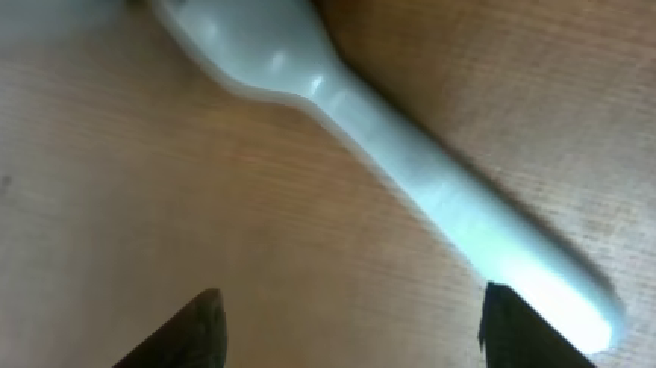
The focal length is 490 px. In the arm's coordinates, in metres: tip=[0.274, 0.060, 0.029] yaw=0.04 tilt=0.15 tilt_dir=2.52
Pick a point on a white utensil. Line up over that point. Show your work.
White utensil: pixel (240, 17)
Where the gripper would land: (359, 213)
Offset right in the image ≈ -0.026 m
Offset up in the image ≈ 0.053 m
Image right, in the arm's axes = (cos(yaw), sin(yaw)) = (cos(0.04), sin(0.04)) = (0.999, 0.040)
Image up, in the arm's axes = (-sin(yaw), cos(yaw)) = (-0.040, 0.999)
Move = offset right × image right + offset up × image up = -0.026 × (0.999, 0.040) + 0.053 × (-0.040, 0.999) = (-0.028, 0.052) m
Target = tip + move = (0.274, 0.060) + (-0.028, 0.052) = (0.246, 0.112) m
Distance to move = √((-0.028)² + 0.052²) = 0.059 m
Already lined up (within 0.02 m)? 0.059 ≥ 0.02, so no
